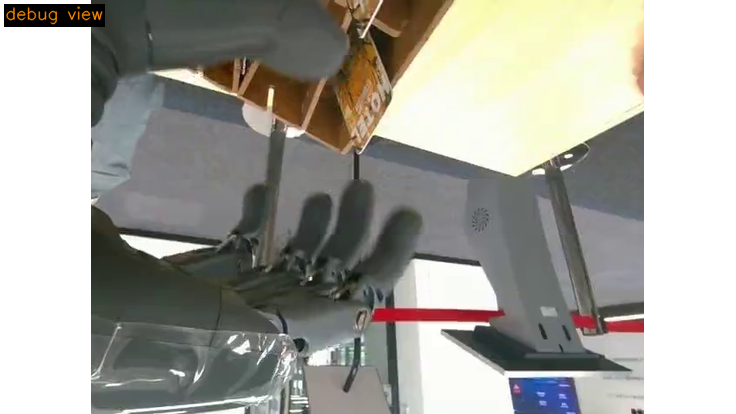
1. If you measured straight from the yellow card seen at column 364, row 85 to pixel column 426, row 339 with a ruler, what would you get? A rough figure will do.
Roughly 3.5 meters in a straight line.
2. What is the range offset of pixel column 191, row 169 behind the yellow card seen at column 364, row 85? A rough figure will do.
Around 1.8 meters deeper.
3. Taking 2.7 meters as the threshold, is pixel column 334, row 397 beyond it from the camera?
No.
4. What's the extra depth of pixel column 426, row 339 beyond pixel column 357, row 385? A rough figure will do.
The gap is 2.0 meters.
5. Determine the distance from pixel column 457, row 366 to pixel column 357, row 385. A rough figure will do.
Straight line: 2.3 meters.
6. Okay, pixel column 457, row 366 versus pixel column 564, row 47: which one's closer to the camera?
Pixel column 564, row 47.
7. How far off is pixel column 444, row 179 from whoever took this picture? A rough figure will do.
Looks like 2.2 meters.
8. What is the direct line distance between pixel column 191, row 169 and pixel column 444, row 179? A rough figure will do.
Around 1.4 meters.
